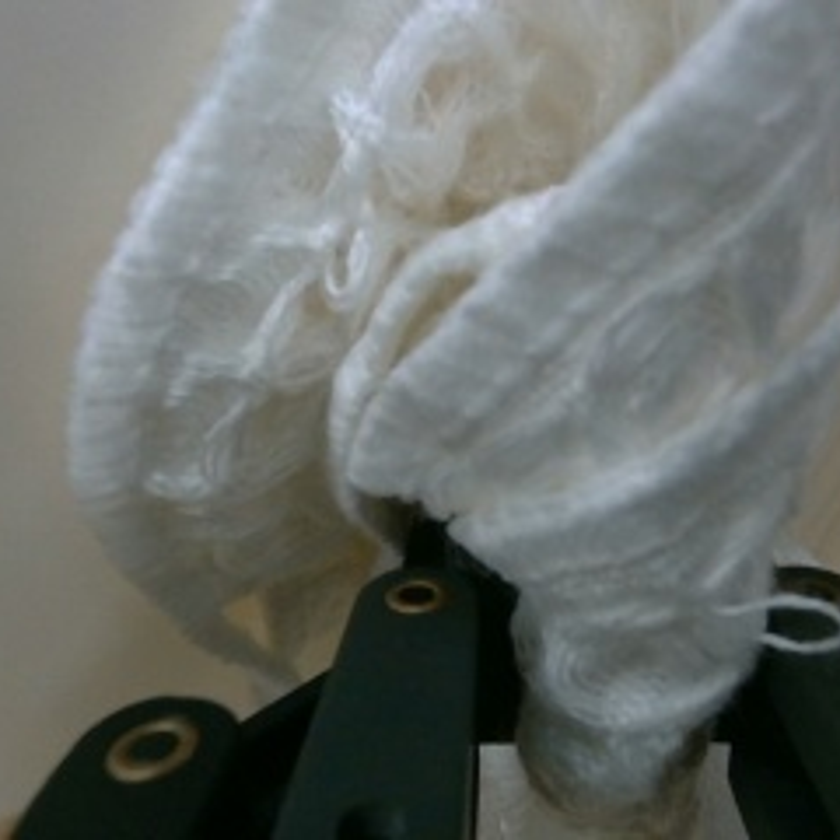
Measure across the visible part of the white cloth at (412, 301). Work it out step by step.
Actual span ≈ 6.7 cm
Edges: (139, 206), (813, 442)
Span in pixels = sqrt((813 - 139)^2 + (442 - 206)^2) = 714 px
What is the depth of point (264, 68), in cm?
7.1
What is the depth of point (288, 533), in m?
0.092
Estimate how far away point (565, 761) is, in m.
0.073
